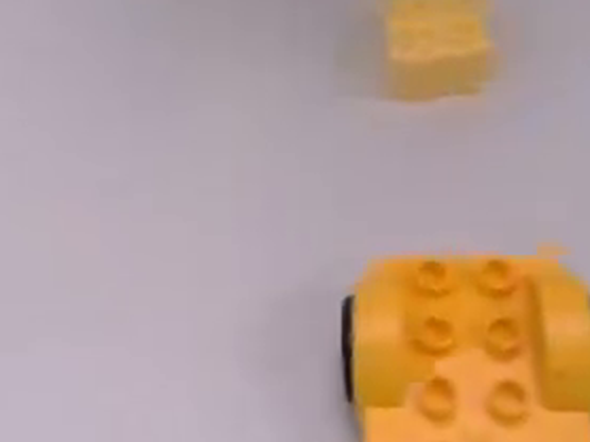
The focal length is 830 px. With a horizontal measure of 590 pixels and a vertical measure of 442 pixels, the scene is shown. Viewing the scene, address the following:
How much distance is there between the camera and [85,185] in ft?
0.90

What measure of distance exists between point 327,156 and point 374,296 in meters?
0.08

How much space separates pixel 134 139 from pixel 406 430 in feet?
0.46

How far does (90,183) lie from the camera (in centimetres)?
27.4

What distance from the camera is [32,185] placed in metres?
0.28

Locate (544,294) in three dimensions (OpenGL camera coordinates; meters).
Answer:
(0.058, -0.017, -0.201)

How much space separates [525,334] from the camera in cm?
20.6

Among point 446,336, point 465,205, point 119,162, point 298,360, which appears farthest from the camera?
point 119,162

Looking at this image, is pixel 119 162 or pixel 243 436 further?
pixel 119 162

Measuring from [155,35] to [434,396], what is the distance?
0.593 feet

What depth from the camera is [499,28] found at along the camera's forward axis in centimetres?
29.6

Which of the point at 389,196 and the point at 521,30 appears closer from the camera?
the point at 389,196

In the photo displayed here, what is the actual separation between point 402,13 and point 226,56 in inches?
2.62

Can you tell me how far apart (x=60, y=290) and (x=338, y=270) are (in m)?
0.08

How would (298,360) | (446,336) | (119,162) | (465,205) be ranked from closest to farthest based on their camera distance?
(446,336) < (298,360) < (465,205) < (119,162)

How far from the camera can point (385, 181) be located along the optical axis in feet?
0.86

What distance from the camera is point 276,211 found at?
10.25 inches

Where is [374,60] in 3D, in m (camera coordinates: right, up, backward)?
(0.028, 0.057, -0.293)

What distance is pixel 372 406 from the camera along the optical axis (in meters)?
0.20

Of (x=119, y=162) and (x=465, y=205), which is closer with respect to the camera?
(x=465, y=205)

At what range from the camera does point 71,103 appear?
29.7 centimetres

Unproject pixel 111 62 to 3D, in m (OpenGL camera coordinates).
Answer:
(-0.070, 0.060, -0.307)

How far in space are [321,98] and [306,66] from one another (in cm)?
1.6
